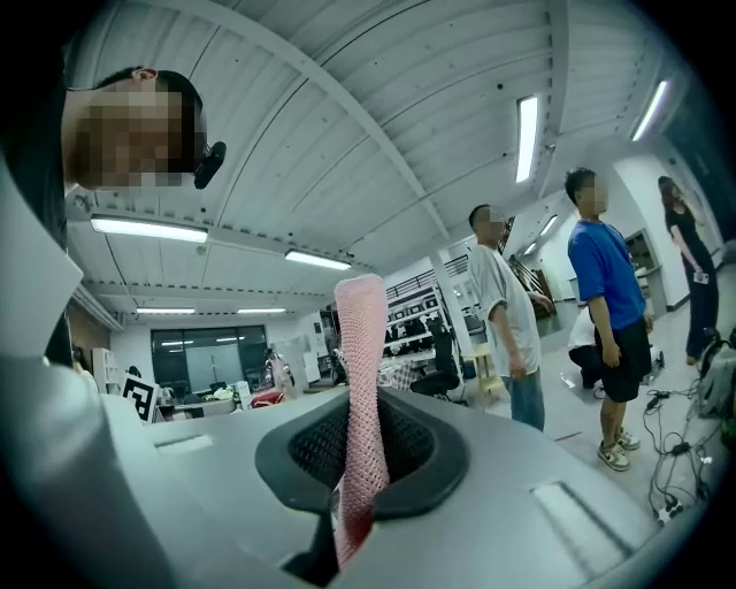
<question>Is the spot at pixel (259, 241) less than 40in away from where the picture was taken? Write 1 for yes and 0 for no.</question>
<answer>0</answer>
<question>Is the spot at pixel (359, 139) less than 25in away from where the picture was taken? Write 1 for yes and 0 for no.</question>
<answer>0</answer>
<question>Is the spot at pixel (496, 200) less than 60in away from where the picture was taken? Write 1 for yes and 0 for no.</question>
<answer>0</answer>
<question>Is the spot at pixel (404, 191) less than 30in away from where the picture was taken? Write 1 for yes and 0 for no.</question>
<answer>0</answer>
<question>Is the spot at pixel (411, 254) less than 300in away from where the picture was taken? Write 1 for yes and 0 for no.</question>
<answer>1</answer>
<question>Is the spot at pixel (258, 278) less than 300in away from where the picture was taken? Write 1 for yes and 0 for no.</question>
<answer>1</answer>
